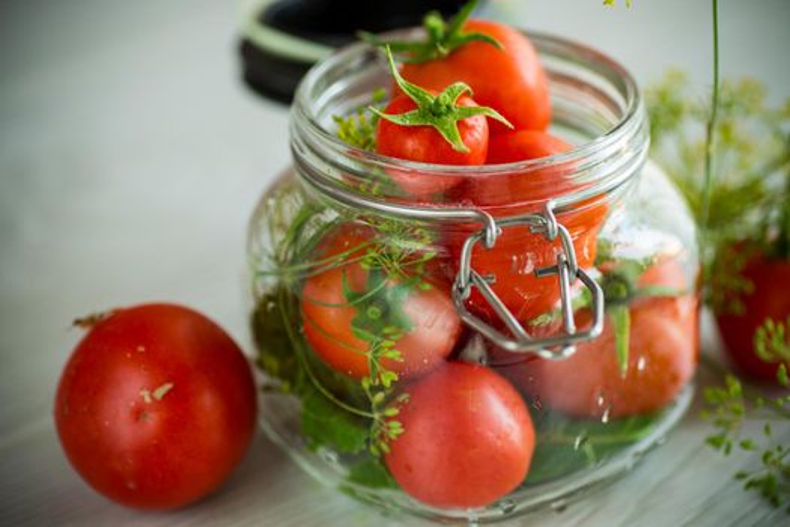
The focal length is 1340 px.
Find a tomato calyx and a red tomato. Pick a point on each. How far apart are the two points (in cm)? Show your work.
Tomato calyx: pixel (437, 109), depth: about 36.5 cm
Red tomato: pixel (155, 407), depth: about 40.0 cm
Gap across the image: about 11.9 cm
Depth gap = 40.0 - 36.5 = 3.5 cm
Distance = sqrt(gap across the image^2 + depth gap^2) = sqrt(11.9^2 + 3.5^2) = 12.4 cm
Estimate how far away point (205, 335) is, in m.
0.42
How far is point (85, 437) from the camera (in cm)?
40.3
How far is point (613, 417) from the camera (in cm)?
41.0
